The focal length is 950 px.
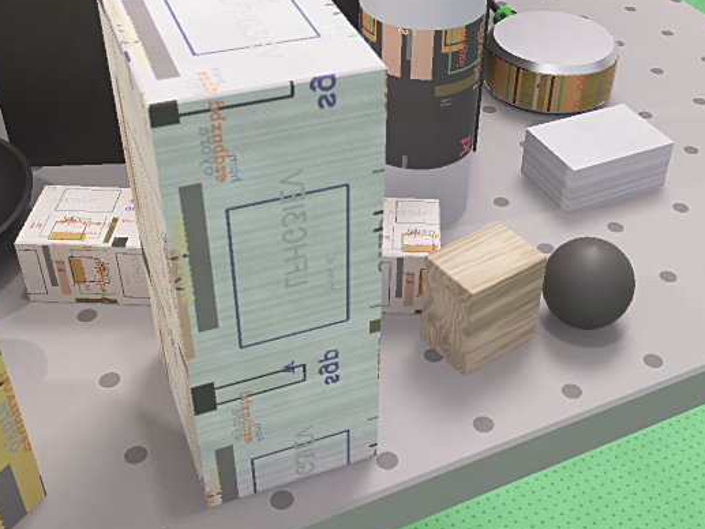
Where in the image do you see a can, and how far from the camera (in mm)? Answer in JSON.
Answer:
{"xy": [550, 63], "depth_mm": 567}

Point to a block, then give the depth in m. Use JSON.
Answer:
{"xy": [595, 158], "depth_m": 0.497}

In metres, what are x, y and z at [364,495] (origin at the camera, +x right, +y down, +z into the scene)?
(0.005, 0.089, 0.367)

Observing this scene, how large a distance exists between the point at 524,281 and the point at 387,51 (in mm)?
124

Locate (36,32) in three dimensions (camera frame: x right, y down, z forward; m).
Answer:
(-0.159, -0.118, 0.489)

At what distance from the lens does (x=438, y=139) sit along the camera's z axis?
0.459 meters

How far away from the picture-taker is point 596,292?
410 mm

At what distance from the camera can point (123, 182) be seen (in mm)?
529

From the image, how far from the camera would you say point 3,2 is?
478 mm

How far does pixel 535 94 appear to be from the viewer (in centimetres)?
57.7

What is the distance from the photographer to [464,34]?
1.405 feet

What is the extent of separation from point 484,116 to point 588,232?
0.412ft

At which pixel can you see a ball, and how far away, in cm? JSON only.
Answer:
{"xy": [588, 282], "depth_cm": 41.0}

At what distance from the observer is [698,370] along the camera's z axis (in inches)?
16.49

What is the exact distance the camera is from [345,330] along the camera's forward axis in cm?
33.1
